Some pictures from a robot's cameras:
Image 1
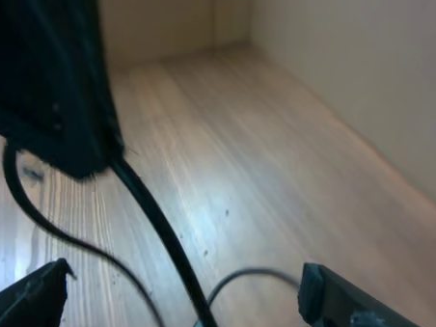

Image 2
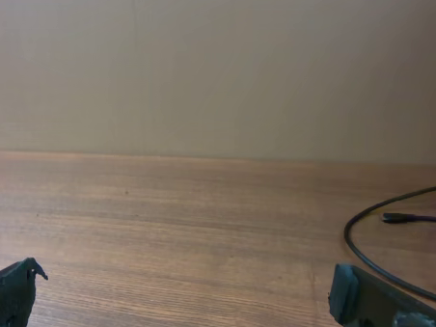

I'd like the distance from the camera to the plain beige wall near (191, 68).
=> Around 57.9cm.
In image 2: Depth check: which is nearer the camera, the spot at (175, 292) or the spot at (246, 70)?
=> The spot at (175, 292) is in front.
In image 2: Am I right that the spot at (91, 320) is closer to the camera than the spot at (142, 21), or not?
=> yes
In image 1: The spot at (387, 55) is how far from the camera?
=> Roughly 54.6cm from the viewpoint.
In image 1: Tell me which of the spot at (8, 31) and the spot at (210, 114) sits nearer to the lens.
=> The spot at (8, 31) is closer.
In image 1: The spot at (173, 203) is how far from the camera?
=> Somewhere near 52.9cm.
